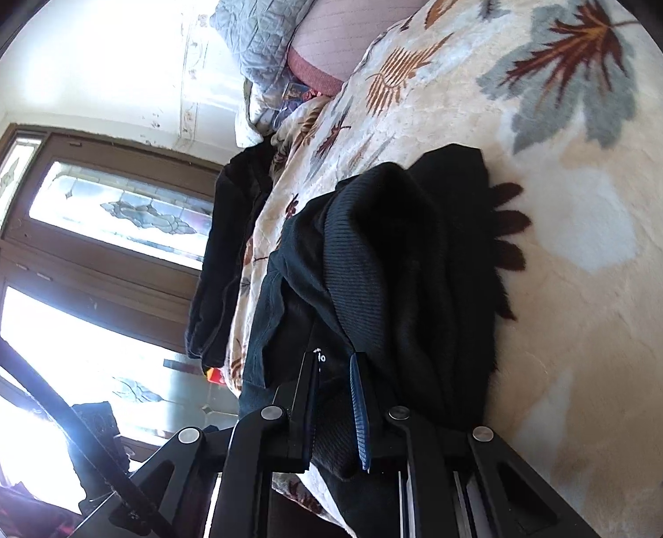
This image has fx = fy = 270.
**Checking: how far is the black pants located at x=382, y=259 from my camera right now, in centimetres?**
10.6 centimetres

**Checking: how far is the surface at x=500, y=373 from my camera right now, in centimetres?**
8.0 centimetres

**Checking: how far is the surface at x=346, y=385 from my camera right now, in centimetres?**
11.2 centimetres

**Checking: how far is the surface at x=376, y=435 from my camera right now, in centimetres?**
6.7 centimetres

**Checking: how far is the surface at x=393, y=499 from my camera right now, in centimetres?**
7.2 centimetres

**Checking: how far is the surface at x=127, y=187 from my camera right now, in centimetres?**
108.0 centimetres

